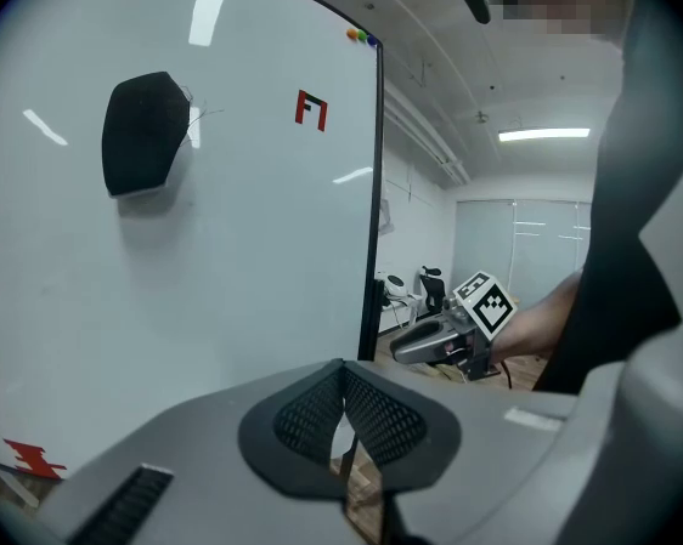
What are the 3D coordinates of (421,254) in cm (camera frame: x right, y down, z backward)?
(135.0, -30.8, -296.7)

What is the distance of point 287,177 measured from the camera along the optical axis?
0.204 meters

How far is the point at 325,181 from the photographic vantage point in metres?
0.239

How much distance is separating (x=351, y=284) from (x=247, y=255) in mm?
169

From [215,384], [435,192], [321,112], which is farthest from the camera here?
[435,192]

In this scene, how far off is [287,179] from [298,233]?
0.070m

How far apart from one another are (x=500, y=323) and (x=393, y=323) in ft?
8.441

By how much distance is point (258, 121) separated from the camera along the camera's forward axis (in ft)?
0.546

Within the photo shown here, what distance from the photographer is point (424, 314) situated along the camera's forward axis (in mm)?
3347

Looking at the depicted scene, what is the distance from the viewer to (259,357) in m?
0.213

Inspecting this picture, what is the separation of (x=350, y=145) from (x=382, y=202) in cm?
13.6

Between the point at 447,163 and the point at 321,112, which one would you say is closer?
the point at 321,112

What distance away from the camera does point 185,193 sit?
13.7cm

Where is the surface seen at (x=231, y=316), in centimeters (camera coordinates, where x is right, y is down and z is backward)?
(-12.5, 5.0, -18.6)

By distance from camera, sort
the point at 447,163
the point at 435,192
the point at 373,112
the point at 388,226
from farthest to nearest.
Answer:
1. the point at 435,192
2. the point at 447,163
3. the point at 388,226
4. the point at 373,112

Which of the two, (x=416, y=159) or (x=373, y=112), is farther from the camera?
(x=416, y=159)

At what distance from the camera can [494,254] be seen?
8.981ft

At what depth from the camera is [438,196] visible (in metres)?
3.174

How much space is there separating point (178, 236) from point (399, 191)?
275.4 centimetres

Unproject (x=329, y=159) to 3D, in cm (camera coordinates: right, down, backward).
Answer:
(-1.6, -16.3, -23.8)

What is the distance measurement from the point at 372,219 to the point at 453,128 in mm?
3387

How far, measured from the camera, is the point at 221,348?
182mm

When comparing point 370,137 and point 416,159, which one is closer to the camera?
point 370,137
